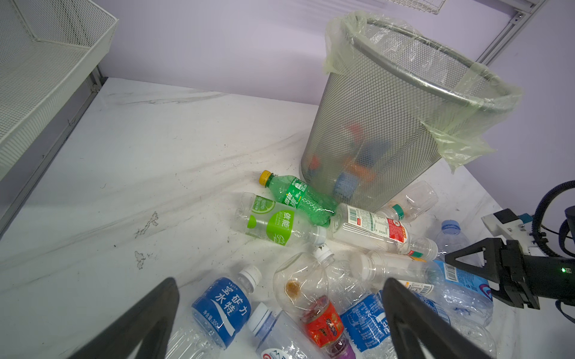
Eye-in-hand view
Is the green label seen at <273, 225> out past 700 mm from the camera?
no
How far is the green label seen at <273, 225> from the blue-labelled bottle seen at <220, 307>? No need to be exact.
approximately 129 mm
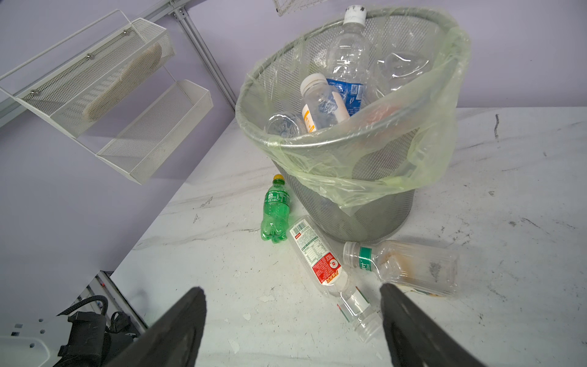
Is the spot at <500, 55> out past 700 mm from the camera?
no
How far is the spot at <125, 151> from the spot at <439, 127>? No need to be exact.
approximately 750 mm
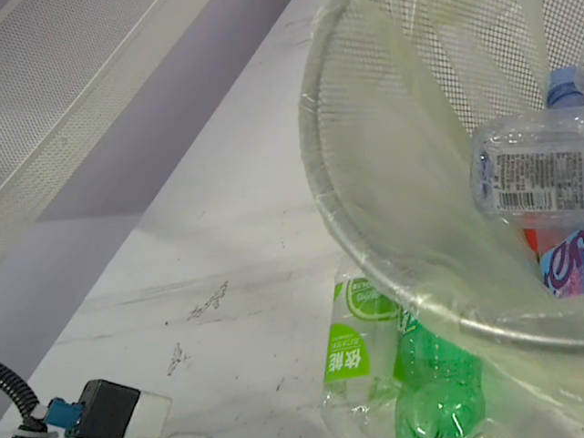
Is the spot at <353, 80> out past 220 mm from the camera?
yes
How far is the spot at <249, 40> from the spot at <353, 80>? No need to be exact.
approximately 628 mm
